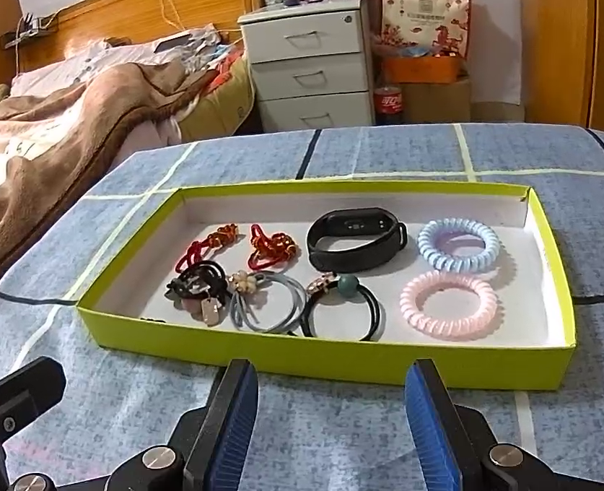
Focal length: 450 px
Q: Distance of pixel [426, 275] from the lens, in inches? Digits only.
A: 10.1
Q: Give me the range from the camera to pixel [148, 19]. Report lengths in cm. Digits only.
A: 173.0
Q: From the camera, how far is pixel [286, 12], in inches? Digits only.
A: 50.2
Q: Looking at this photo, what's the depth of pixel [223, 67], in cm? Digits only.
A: 141.0
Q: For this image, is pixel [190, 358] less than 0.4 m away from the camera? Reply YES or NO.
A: YES
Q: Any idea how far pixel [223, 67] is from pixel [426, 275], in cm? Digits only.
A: 135.5
